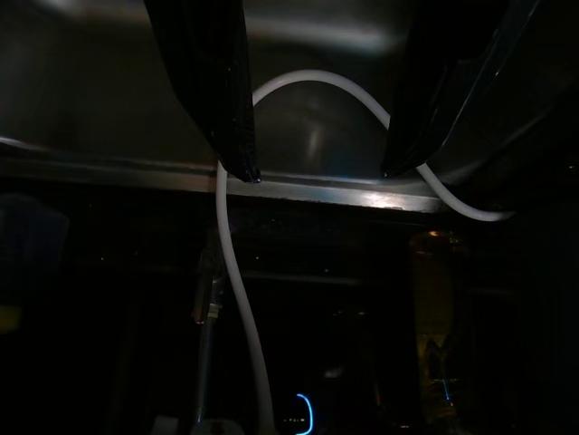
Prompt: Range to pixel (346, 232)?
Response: That's 447 millimeters.

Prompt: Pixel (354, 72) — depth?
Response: About 427 millimeters from the camera.

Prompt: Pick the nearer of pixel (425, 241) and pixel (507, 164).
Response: Pixel (507, 164).

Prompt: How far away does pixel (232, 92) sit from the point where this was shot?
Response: Maybe 72 millimeters.

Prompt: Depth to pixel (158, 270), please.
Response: About 449 millimeters from the camera.

